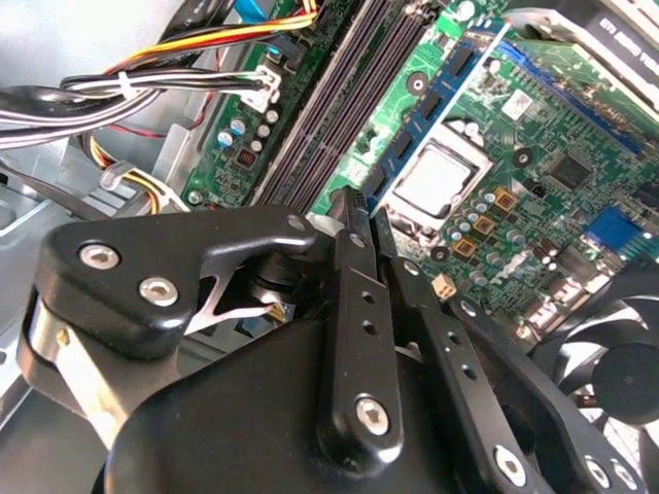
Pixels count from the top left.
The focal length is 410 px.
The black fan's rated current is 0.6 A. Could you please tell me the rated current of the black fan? The black fan's rated current is 0.6 A.
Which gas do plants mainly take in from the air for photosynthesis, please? Carbon dioxide
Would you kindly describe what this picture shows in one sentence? A black robotic hand with jointed fingers reaches over a green circuit board with memory slots, cables and a black fan.
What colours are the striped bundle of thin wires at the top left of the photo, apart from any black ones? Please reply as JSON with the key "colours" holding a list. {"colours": ["yellow", "orange", "red"]}
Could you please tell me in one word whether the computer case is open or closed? Open
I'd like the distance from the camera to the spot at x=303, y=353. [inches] About 3.2 inches
